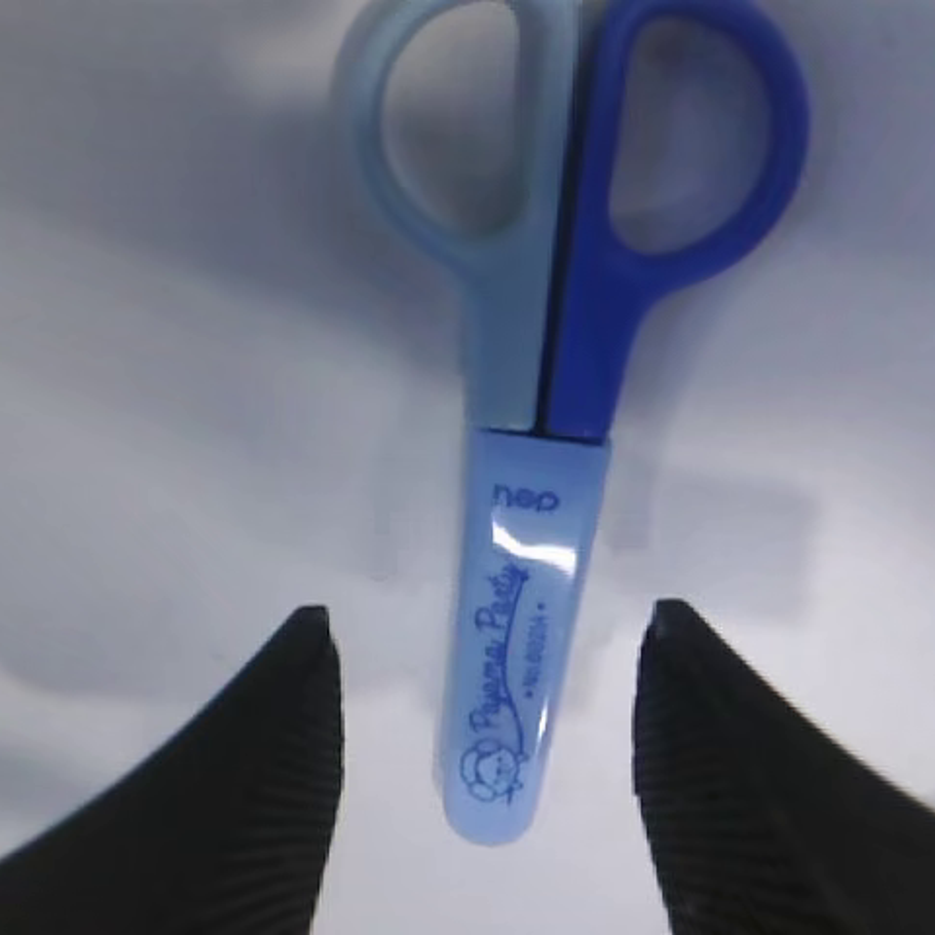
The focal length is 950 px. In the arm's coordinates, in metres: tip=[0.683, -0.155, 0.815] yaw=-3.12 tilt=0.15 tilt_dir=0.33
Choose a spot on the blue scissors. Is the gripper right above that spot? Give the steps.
Blue scissors: at (548, 388)
Where the gripper would land: (493, 575)
Offset right in the image ≈ 0.007 m
Offset up in the image ≈ 0.026 m
Image right, in the arm's axes = (cos(yaw), sin(yaw)) = (cos(-3.12), sin(-3.12)) = (-1.000, -0.022)
Image up, in the arm's axes = (-sin(yaw), cos(yaw)) = (0.022, -1.000)
Move = offset right × image right + offset up × image up = 0.007 × (-1.000, -0.022) + 0.026 × (0.022, -1.000) = (-0.006, -0.026) m
New position = tip + move = (0.683, -0.155) + (-0.006, -0.026) = (0.677, -0.181) m
Length of the move = √((-0.006)² + (-0.026)²) = 0.027 m
Lined up (within 0.02 m)? 0.027 ≥ 0.02, so no
